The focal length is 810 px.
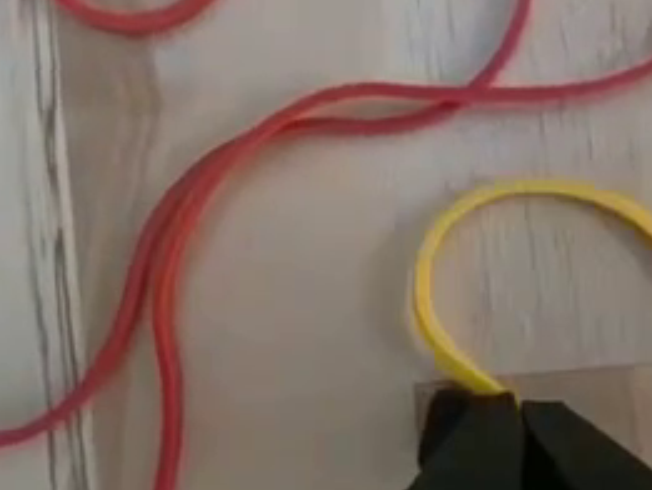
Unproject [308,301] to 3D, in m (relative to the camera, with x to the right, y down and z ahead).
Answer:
(-0.002, 0.008, 0.120)

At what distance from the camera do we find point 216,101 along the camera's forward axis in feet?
0.404

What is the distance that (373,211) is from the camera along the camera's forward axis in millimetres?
119

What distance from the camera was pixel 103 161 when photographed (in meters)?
0.124

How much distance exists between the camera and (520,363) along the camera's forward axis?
116 mm

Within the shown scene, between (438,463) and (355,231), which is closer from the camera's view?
(438,463)

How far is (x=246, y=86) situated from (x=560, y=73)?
0.151 ft

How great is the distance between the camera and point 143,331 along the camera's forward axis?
12.4 cm

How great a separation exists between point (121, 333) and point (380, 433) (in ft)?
0.133

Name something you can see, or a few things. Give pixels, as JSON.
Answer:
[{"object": "yellow band", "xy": [573, 196]}]

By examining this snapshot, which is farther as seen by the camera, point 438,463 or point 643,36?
point 643,36

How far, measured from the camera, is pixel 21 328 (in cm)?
12.5

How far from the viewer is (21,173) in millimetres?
126

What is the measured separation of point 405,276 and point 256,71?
0.122 feet

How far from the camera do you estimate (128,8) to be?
4.90 inches

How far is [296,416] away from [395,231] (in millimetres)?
31

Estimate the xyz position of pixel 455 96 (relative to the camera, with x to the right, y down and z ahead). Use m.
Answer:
(0.019, -0.021, 0.116)
